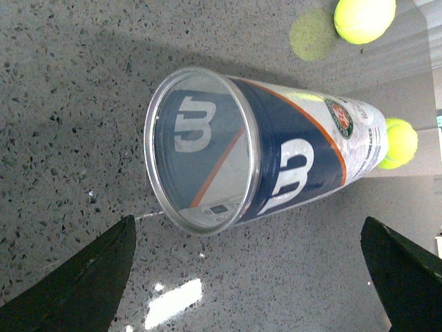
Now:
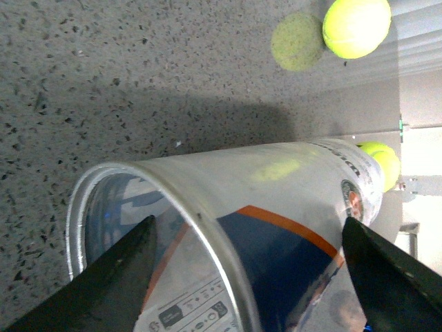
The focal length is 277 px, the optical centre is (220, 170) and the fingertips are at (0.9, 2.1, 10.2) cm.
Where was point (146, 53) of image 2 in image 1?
[188, 40]
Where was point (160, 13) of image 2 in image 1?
[196, 12]
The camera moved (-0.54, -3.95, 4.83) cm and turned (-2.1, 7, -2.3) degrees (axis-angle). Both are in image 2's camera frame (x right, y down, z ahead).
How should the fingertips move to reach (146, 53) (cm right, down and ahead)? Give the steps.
Match in image 1: (188, 40)
Lens distortion: small
Corrected for the turn = (188, 40) rotated by (2.1, -7, 2.3) degrees = (158, 23)
Shift in y = 23 − 53 = -30 px
Pixels from centre = 23 − 170 = -147 px
Depth = (focal length × move down − pixels from centre × move ahead) ÷ shift = (277 × (-3.95) − (-147) × 4.83) ÷ (-30) = (-1094.15 − (-710.01)) ÷ (-30) = -384.14 ÷ (-30) = 12.8 cm
Right of the camera = (x − centre x) × depth ÷ focal length = (146 − 220) × 12.8 ÷ 277 = -3.4 cm
Down from the camera = (y − centre y) × depth ÷ focal length = (53 − 170) × 12.8 ÷ 277 = -5.4 cm
Offset = (right, down, depth) − fingertips = (-3.4, -5.4, 12.8) − (0.9, 2.1, 10.2) = (-4.3, -7.5, 2.6) cm
Would closing now pinch that exact spot? no
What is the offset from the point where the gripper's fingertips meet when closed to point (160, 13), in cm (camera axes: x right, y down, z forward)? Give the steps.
Match in image 1: (196, 12)
Lens distortion: small
Corrected for the turn = (196, 12) rotated by (2.1, -7, 2.3) degrees = (167, -6)
Shift in y = -6 − 13 = -19 px
Pixels from centre = -6 − 170 = -176 px
Depth = (focal length × move down − pixels from centre × move ahead) ÷ shift = (277 × (-3.95) − (-176) × 4.83) ÷ (-19) = (-1094.15 − (-850.08)) ÷ (-19) = -244.07 ÷ (-19) = 12.8 cm
Right of the camera = (x − centre x) × depth ÷ focal length = (160 − 220) × 12.8 ÷ 277 = -2.8 cm
Down from the camera = (y − centre y) × depth ÷ focal length = (13 − 170) × 12.8 ÷ 277 = -7.3 cm
Offset = (right, down, depth) − fingertips = (-2.8, -7.3, 12.8) − (0.9, 2.1, 10.2) = (-3.7, -9.4, 2.6) cm
Would closing now pinch that exact spot? no
